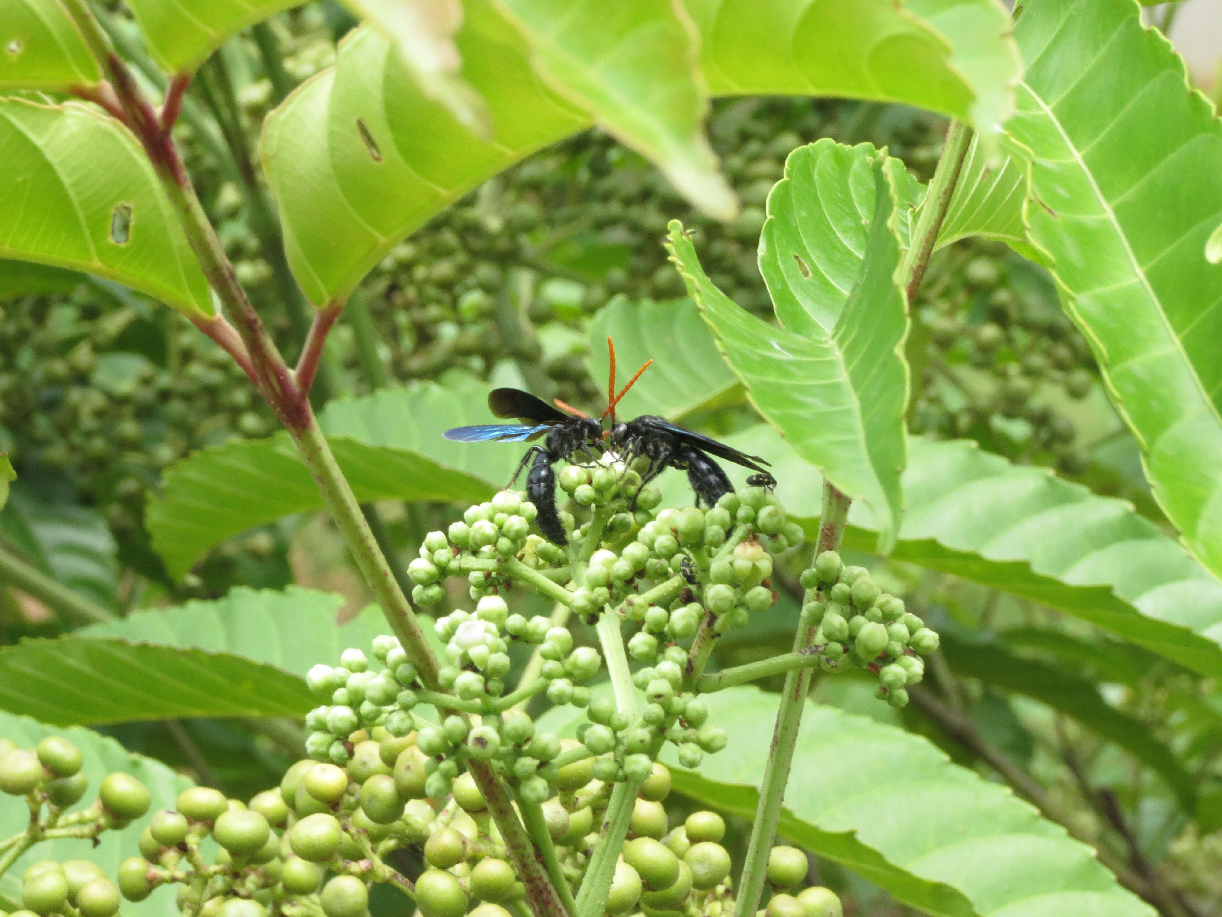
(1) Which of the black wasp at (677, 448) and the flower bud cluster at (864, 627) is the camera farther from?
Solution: Looks like the black wasp.
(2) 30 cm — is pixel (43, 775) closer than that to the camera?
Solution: Yes.
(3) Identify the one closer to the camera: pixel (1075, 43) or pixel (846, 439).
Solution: Pixel (846, 439) is in front.
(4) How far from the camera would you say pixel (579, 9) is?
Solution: The camera is 13.5 cm from pixel (579, 9).
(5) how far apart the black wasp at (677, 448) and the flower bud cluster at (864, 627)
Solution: Best guess: 6.2 cm.
